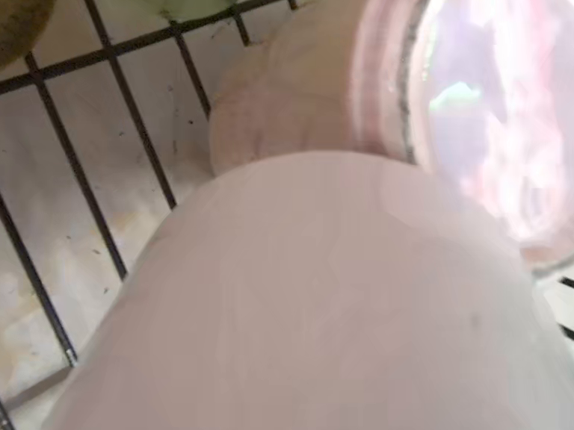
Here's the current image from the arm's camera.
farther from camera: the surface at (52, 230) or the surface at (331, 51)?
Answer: The surface at (52, 230).
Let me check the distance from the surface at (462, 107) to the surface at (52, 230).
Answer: 0.153 m.
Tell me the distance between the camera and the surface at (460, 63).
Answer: 0.098 m.
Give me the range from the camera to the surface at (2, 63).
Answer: 0.156 m.
